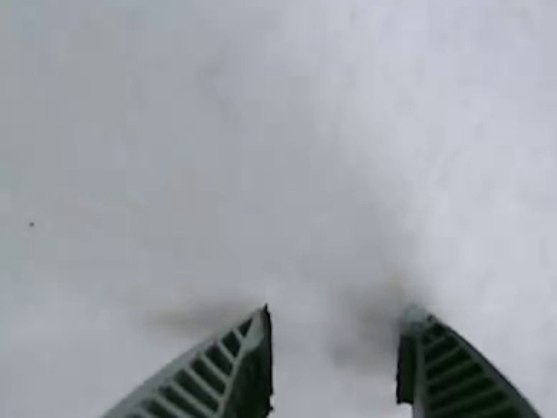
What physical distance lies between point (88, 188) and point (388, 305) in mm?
62

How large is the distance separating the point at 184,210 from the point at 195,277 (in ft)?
0.045

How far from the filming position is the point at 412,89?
0.115 m

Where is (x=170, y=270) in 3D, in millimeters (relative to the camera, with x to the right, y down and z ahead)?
(-21, 12, 128)

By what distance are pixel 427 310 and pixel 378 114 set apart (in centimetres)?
4.0

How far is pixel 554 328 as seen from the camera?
12.7 centimetres

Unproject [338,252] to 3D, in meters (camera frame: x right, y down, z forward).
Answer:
(0.011, 0.008, 0.125)

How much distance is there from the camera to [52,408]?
0.137 metres

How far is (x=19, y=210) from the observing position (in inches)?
4.92

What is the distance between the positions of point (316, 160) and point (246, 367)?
3.9 centimetres

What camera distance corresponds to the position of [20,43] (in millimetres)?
116

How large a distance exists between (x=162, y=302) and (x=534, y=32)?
0.277ft

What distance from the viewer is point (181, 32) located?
0.114 meters

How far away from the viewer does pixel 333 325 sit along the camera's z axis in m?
0.129

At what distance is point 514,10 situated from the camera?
4.32 inches

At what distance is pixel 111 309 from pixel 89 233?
0.016 m

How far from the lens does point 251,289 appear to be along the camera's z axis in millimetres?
128

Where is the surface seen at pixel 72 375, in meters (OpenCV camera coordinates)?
(-0.042, 0.034, 0.135)
